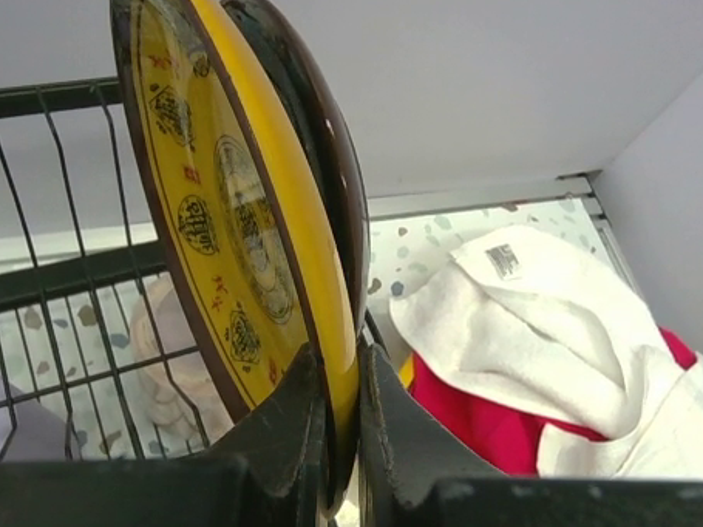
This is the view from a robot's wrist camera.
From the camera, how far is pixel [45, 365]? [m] Approximately 0.459 metres
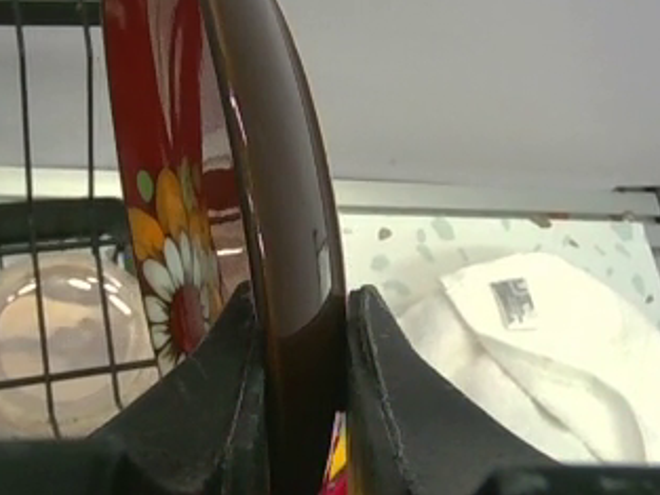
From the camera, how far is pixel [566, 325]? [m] Approximately 0.508 metres
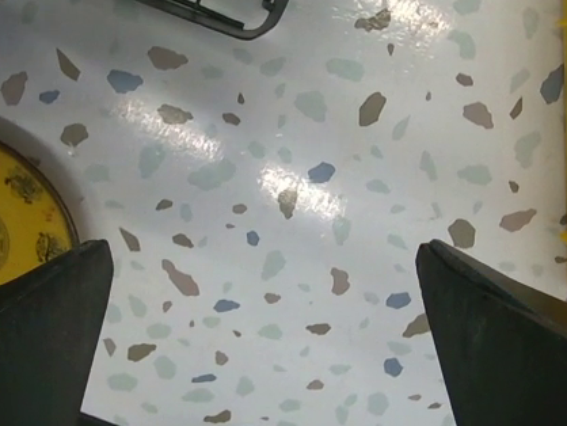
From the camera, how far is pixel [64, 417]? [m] Approximately 0.116 metres
